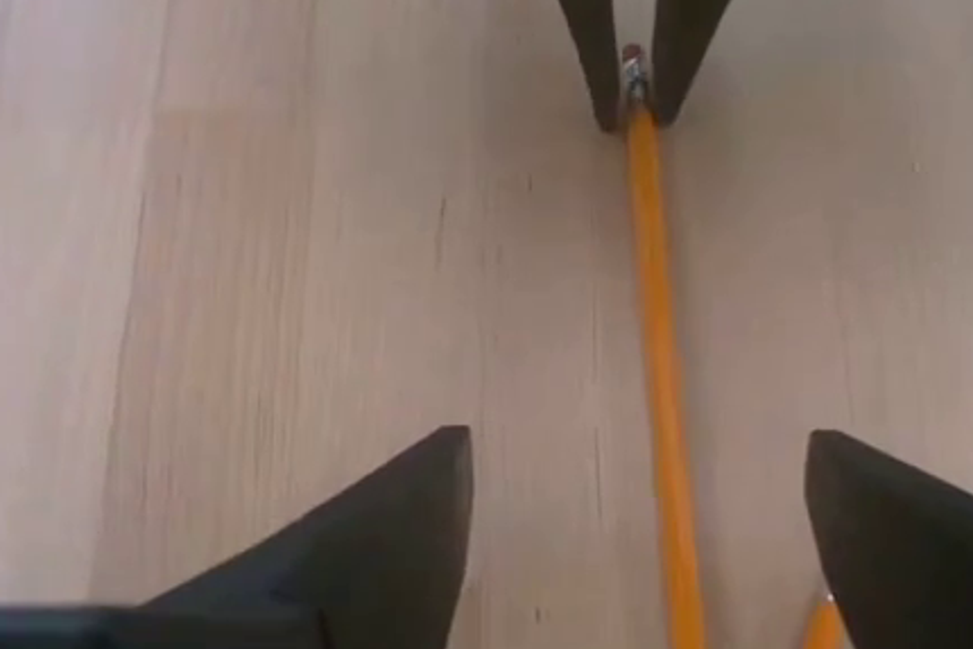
Q: Would you be wrong to say the orange pencil at (655, 292) is in neither the centre nor the left of the picture?
A: no
Q: Which half of the photo could you skip when looking for the orange pencil at (655, 292), right or left?
A: left
